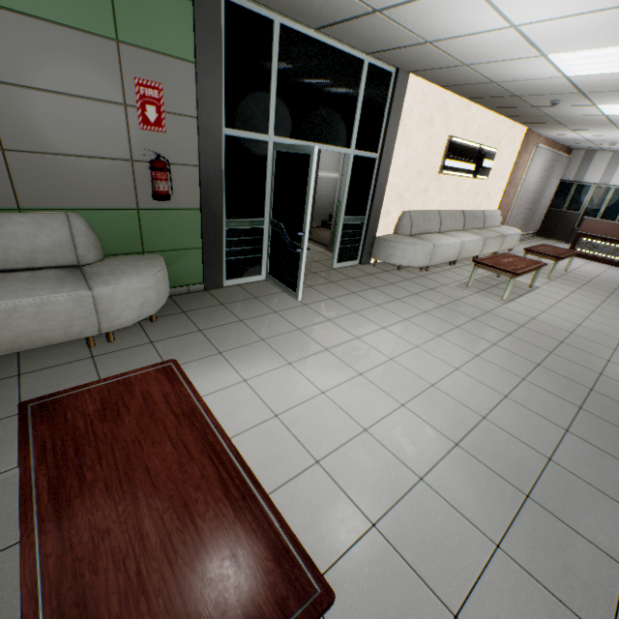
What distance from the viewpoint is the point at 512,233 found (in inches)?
347

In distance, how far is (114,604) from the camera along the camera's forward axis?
3.18 ft

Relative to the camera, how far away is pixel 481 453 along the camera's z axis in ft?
7.70

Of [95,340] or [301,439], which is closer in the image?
[301,439]

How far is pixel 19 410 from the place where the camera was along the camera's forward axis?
1.58m

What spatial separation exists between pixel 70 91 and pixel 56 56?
9.6 inches

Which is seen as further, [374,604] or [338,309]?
[338,309]

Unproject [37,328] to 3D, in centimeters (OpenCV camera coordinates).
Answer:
(-226, 16, 256)

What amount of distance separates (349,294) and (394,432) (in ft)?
8.97

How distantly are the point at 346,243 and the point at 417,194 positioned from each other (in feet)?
6.95

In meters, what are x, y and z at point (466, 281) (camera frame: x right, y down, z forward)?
(3.14, -0.55, 6.18)

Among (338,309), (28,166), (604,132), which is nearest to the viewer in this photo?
(28,166)

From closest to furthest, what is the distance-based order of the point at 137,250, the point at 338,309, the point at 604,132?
the point at 137,250, the point at 338,309, the point at 604,132

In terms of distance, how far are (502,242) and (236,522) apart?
31.5ft

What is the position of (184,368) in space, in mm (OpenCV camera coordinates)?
(-1148, 536, 2836)

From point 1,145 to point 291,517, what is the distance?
12.3 ft

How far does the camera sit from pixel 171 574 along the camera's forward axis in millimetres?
1051

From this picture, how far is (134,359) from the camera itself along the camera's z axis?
9.40ft

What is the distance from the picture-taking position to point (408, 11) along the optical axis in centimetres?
313

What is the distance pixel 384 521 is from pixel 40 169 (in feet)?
13.2

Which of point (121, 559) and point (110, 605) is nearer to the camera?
point (110, 605)

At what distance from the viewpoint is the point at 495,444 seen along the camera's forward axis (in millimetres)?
2439

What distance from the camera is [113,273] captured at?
3016mm
